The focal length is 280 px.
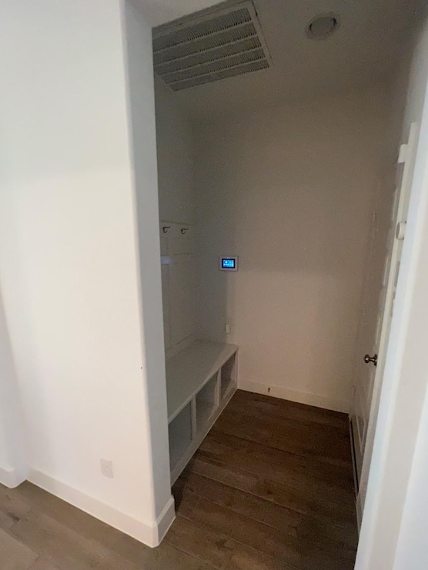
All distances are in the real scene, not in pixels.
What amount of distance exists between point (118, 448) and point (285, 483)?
1123 mm

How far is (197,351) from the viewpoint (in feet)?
8.80

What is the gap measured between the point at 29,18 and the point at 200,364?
2.23m

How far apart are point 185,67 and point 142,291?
156 cm

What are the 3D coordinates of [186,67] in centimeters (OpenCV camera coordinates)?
(-17, -136, 186)

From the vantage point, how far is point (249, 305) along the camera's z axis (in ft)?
8.95

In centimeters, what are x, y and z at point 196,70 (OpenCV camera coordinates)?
(-11, -136, 189)

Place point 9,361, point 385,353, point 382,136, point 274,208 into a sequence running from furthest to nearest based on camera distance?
point 274,208
point 382,136
point 9,361
point 385,353

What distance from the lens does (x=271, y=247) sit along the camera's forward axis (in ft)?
8.41

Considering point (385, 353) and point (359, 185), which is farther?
point (359, 185)

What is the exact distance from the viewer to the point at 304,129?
2298 mm

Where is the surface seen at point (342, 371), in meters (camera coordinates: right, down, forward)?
(1.14, 0.78, 2.43)

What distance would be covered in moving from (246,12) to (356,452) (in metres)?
2.70

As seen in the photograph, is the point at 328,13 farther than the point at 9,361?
No

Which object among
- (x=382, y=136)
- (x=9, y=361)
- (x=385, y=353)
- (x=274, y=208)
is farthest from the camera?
(x=274, y=208)

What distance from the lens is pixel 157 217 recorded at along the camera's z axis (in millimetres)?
1260

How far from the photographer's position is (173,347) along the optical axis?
102 inches

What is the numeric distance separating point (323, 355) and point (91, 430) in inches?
76.2

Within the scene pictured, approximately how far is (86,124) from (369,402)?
1977mm

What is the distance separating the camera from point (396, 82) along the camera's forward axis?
182 centimetres

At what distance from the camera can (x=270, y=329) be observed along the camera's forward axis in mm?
2672

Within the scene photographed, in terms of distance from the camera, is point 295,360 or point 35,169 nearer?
point 35,169

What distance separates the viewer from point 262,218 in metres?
2.56
